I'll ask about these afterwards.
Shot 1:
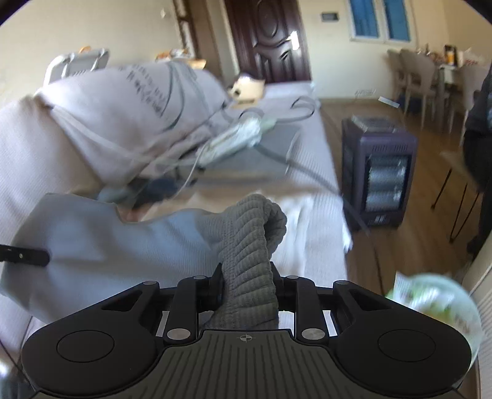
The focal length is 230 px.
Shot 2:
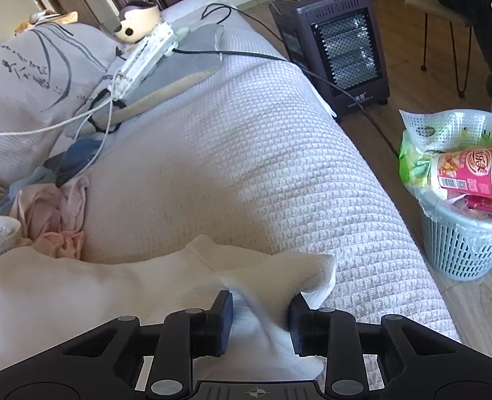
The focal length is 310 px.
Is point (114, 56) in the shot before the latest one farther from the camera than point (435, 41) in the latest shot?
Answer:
No
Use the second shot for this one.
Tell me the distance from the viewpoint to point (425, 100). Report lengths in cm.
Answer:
87.5
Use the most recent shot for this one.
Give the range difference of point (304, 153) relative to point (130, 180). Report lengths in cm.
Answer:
-9.2
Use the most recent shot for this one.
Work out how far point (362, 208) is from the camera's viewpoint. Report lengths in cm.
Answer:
26.2
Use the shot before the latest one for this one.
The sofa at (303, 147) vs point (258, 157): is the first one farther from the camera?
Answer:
Yes
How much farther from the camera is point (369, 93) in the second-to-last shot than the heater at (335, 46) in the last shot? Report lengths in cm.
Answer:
177.4
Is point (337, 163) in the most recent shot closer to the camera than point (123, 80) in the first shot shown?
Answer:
Yes
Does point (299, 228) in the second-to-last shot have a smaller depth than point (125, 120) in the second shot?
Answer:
Yes
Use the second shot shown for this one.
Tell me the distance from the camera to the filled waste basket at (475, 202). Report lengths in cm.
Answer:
35.3
